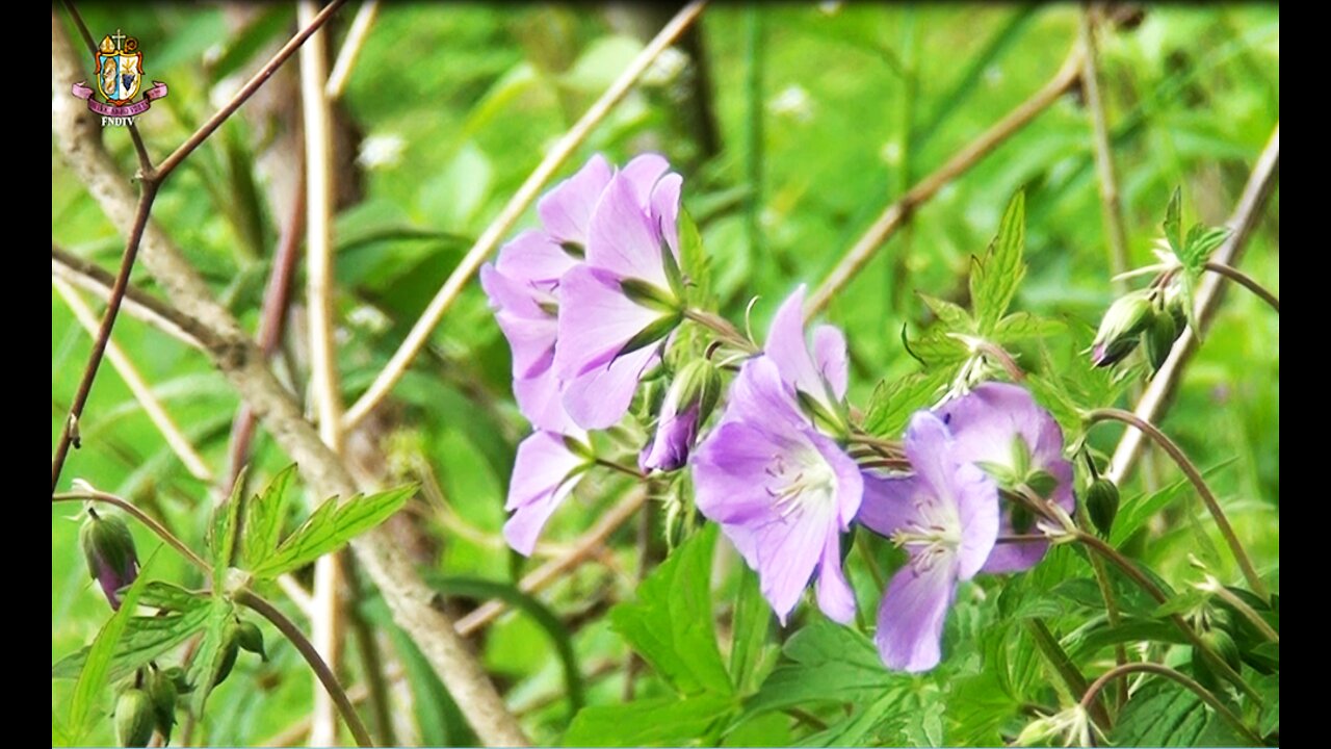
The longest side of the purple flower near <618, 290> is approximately 36 mm.
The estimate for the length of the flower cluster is 77 mm.
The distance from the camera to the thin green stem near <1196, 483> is 297 mm.
